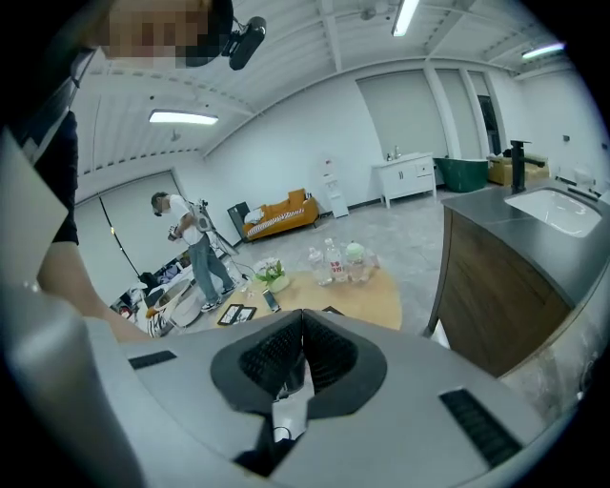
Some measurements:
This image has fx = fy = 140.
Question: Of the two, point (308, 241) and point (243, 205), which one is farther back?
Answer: point (243, 205)

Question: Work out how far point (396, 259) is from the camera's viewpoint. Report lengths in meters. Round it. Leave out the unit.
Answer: 1.2

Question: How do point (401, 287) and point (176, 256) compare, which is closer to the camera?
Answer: point (401, 287)

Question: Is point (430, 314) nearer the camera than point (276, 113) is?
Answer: Yes

